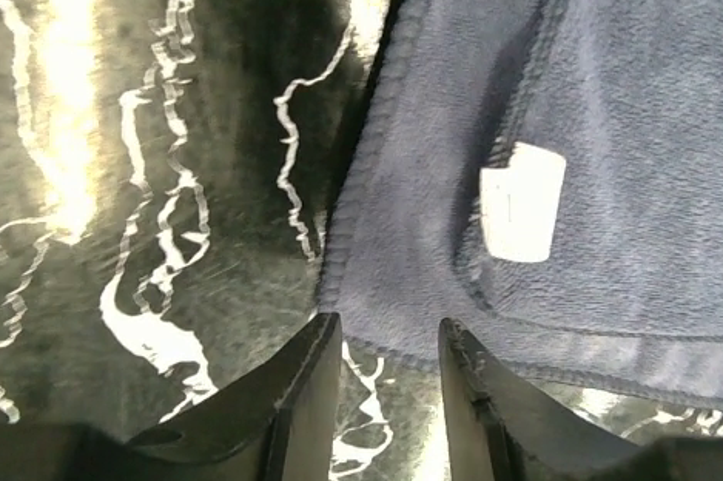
What's the approach-axis offset to the small white tag at [520, 195] from the fingertips? Don't use digits.
One inch
So how far away from us is the grey towel at [683, 40] in this picture? Don't use digits.
Six inches
Estimate how far the grey towel at [683, 40] sits to the left or right of the gripper tips. Don't use digits.
Right by three inches
